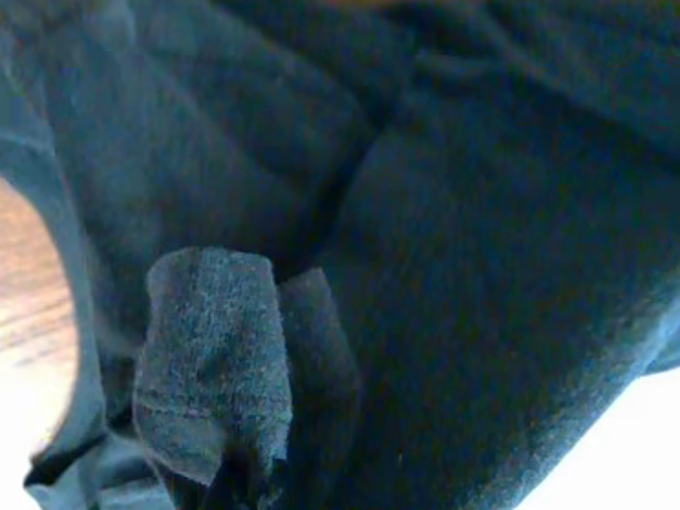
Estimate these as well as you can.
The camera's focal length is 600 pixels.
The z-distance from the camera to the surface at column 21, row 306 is 233 millimetres.
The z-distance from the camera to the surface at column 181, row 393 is 100 millimetres.
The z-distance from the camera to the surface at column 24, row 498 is 269 millimetres.
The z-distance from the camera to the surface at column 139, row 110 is 218 millimetres.
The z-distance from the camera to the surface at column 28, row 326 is 238 millimetres.
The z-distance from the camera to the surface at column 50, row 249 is 229 millimetres.
